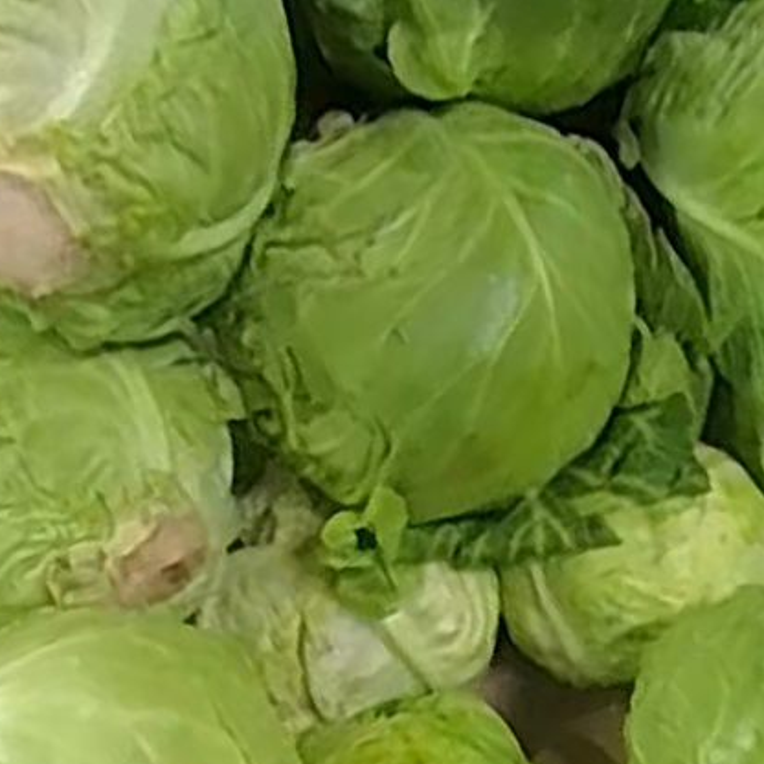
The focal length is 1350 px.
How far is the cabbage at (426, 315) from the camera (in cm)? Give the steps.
Endpoints: (216, 317), (637, 317)
True size ≈ 16.7 cm
Size in the image = 637 − 216 = 421 px
Distance = focal length × true size ÷ size in the image = 1350 × 16.7 ÷ 421 = 53.6 cm
